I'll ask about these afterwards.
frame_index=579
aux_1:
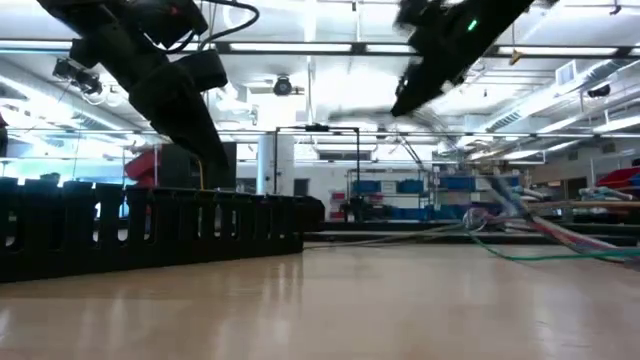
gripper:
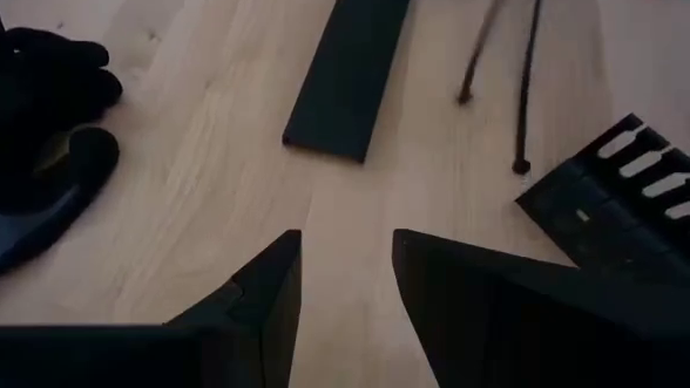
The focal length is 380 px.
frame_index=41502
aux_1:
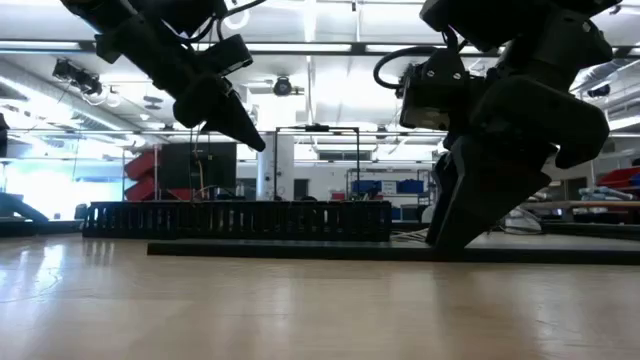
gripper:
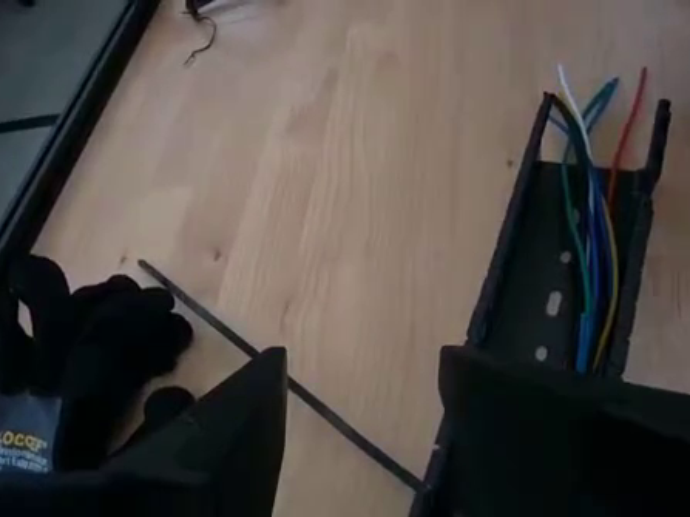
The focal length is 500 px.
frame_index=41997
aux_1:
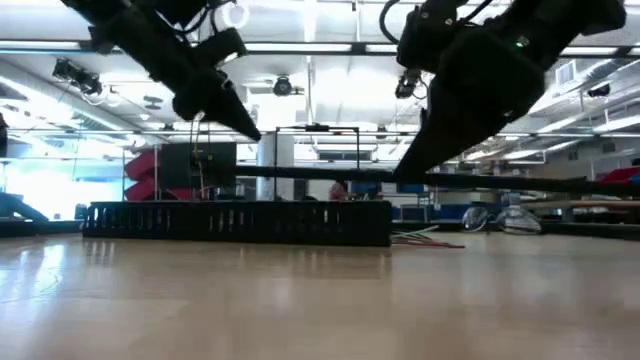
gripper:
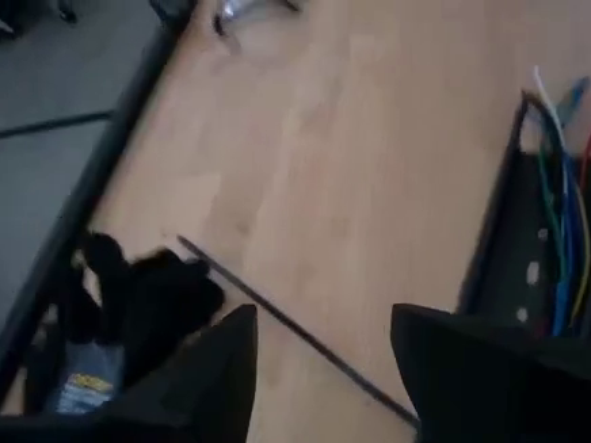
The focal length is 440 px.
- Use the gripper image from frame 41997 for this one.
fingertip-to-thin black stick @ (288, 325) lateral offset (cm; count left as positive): 1.2
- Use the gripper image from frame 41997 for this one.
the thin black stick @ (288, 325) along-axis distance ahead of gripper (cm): 14.0
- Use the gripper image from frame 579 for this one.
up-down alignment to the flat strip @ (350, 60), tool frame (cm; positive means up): 4.4
